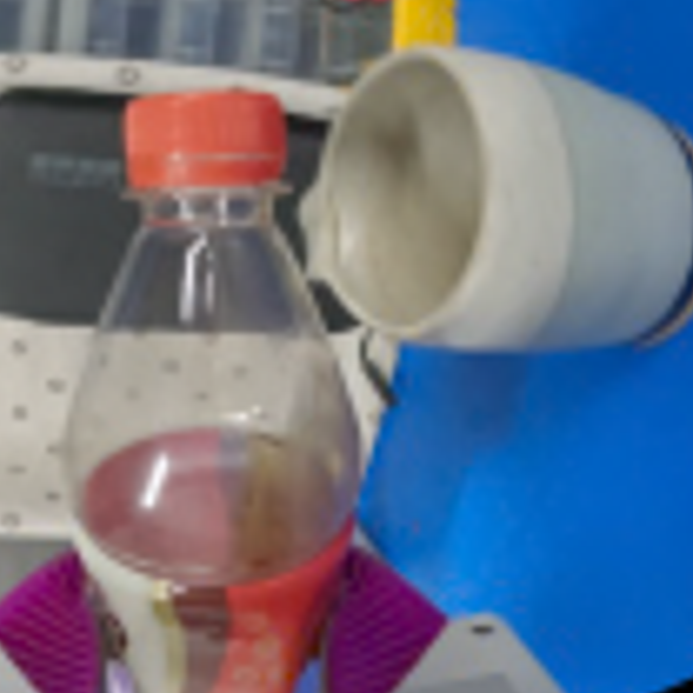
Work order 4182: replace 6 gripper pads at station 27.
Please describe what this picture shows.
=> The picture shows a clear plastic bottle with a red cap between two purple gripper fingers, beside a pale cup lying on its side on a bright blue surface.
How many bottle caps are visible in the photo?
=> One bottle cap.
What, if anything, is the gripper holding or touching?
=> A clear plastic bottle.
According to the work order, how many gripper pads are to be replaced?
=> The work order specifies that 6 gripper pads are to be replaced.
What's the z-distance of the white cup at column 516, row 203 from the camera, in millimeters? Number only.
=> 114
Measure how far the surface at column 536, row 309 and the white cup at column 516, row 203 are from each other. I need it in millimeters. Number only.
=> 28
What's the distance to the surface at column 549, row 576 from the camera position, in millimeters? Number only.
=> 221
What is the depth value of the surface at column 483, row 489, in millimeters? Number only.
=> 266
